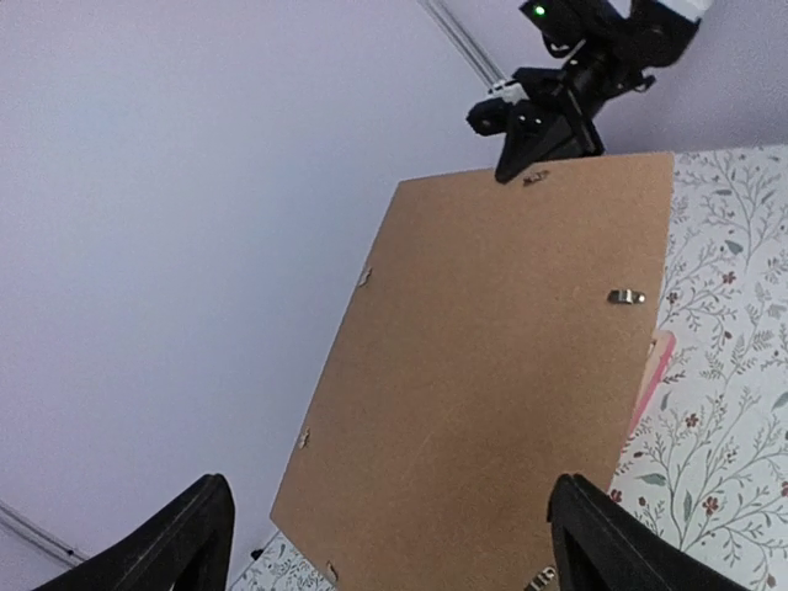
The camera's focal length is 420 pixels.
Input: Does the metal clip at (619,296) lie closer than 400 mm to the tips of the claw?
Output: yes
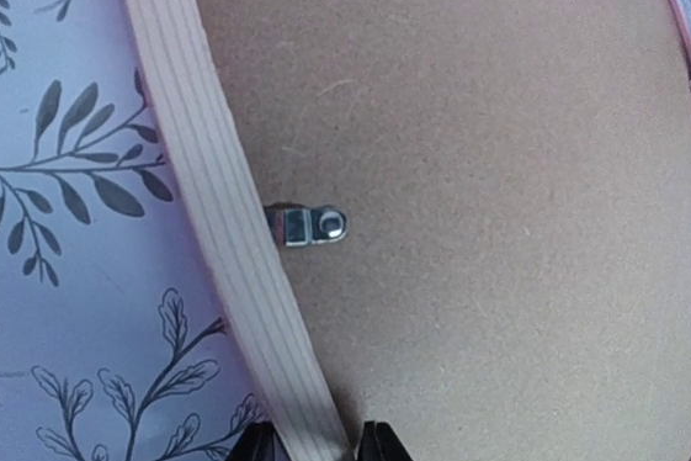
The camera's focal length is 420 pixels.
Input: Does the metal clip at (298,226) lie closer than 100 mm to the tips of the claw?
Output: yes
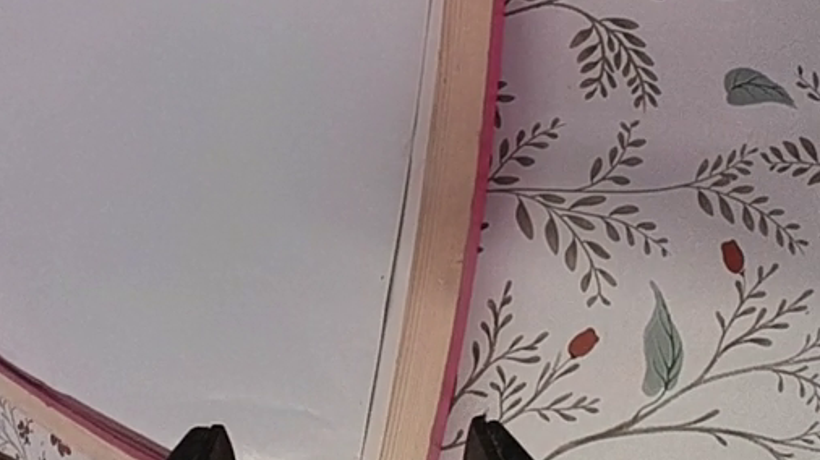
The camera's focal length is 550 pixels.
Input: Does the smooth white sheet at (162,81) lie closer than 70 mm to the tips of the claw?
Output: no
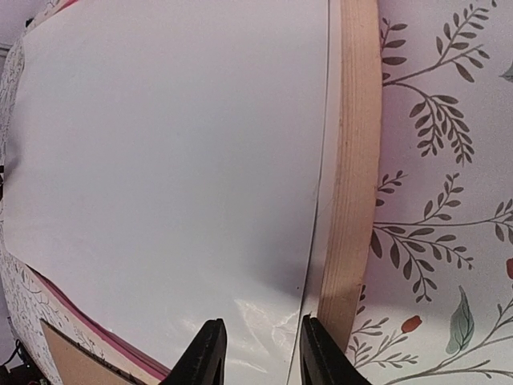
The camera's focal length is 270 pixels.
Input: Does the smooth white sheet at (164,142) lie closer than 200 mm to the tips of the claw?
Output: yes
